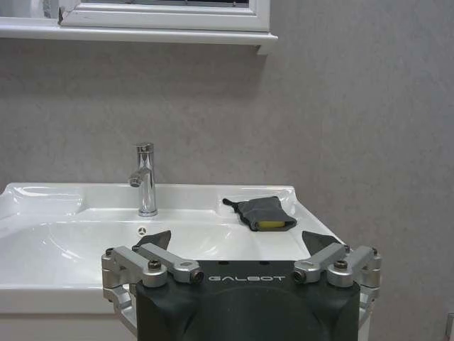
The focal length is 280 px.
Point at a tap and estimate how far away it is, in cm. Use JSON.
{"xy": [142, 177], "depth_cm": 64.4}
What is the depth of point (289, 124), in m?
0.792
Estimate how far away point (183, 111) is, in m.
0.775
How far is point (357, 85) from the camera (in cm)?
78.3
